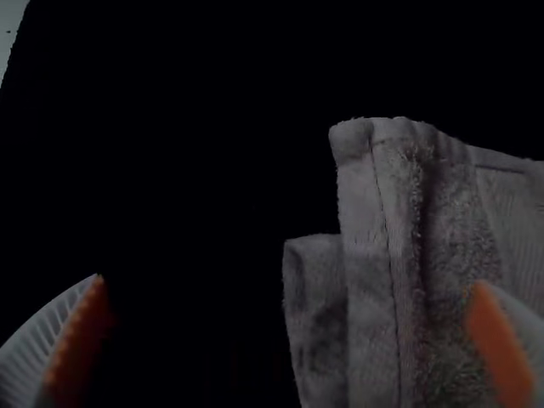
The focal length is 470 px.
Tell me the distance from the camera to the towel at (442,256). 15.8 centimetres
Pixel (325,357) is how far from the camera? 14.7 centimetres
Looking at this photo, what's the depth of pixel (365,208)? 15.3 centimetres
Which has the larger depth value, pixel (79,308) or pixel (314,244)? pixel (314,244)
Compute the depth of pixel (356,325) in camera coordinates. 14.5 centimetres
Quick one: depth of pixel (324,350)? 14.7 centimetres
